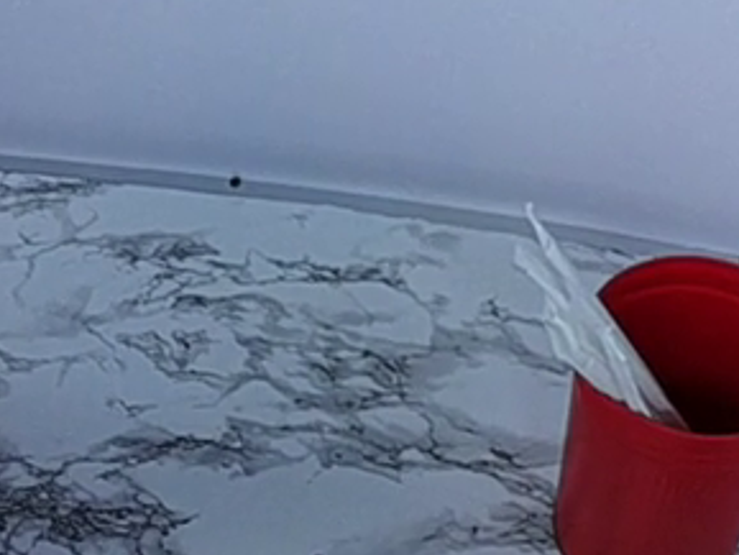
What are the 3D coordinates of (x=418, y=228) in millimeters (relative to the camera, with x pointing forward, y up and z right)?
(651, 36, 36)

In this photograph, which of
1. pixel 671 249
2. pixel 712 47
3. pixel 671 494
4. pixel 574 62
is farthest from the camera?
pixel 671 249

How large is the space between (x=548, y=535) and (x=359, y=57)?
354mm

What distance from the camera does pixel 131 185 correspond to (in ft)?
2.38

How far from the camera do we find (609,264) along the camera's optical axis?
60.7 cm

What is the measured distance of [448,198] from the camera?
0.68m

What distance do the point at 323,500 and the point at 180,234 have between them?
0.885 ft

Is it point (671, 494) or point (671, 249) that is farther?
point (671, 249)

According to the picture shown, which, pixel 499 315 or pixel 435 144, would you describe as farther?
pixel 435 144

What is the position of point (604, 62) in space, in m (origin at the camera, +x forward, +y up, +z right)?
(0.560, 0.144, 0.154)

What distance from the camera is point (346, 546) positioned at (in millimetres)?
466

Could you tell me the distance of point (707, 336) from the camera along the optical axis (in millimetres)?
408

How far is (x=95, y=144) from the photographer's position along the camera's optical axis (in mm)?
765

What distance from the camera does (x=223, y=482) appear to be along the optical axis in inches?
19.80

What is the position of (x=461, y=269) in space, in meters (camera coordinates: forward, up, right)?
(0.616, 0.005, 0.064)

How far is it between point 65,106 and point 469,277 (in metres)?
0.39

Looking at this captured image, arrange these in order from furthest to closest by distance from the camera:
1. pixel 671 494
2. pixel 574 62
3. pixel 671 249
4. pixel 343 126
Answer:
1. pixel 343 126
2. pixel 671 249
3. pixel 574 62
4. pixel 671 494

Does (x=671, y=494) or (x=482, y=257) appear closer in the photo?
(x=671, y=494)

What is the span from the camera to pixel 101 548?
1.560 feet

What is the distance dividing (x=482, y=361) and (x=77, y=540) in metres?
0.27

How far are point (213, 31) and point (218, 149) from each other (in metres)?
0.11

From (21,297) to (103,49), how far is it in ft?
0.69

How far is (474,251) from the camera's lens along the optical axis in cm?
62.6
